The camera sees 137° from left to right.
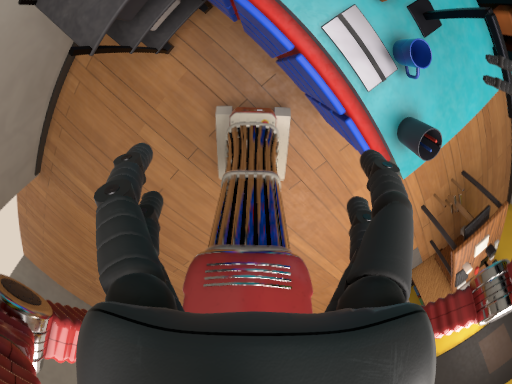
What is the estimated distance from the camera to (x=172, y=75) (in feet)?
4.07

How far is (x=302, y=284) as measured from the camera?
0.48 meters

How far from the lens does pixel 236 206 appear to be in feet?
2.33

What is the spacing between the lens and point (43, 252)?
253.3 cm

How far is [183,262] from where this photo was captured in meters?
2.32

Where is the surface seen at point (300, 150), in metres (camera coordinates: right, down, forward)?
(0.334, -0.312, 1.566)

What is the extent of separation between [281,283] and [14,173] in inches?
99.34

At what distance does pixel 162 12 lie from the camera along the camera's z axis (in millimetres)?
646

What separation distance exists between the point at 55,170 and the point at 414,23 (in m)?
2.98

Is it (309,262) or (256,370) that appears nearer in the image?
(256,370)

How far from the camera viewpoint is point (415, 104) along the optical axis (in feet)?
1.78

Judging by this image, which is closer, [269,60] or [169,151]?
[269,60]

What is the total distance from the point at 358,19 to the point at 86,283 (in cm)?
486.9

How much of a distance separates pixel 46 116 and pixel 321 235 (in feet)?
9.68

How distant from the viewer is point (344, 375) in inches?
0.86

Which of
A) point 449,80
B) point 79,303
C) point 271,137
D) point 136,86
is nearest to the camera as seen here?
point 449,80

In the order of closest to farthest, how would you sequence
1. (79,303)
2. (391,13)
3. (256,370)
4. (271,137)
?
(256,370), (391,13), (271,137), (79,303)

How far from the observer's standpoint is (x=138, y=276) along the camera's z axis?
4.3 cm

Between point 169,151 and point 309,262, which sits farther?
point 309,262

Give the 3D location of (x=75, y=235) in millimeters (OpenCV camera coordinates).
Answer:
(-2475, 597, 2163)

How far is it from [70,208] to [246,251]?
2.60 m

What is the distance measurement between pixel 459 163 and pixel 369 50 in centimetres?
219.5

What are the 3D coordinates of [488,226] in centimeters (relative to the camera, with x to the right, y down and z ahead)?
(211.6, 31.4, 109.7)
